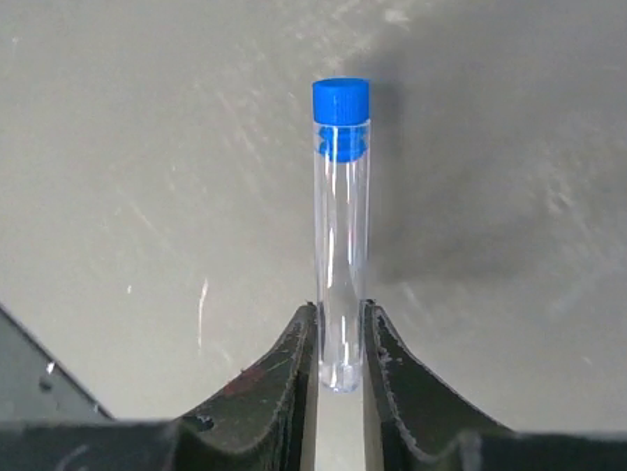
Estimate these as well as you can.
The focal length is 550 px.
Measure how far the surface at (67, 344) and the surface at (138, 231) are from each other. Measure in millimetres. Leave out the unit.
63
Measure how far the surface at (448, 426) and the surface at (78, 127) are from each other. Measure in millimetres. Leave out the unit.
137
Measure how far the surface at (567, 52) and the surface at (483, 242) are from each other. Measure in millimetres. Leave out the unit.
52
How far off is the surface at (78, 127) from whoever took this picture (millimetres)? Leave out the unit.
162
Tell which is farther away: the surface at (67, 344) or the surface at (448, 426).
surface at (67, 344)
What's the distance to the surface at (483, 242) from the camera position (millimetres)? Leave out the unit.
145
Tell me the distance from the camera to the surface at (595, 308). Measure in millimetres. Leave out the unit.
145
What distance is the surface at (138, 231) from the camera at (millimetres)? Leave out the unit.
174
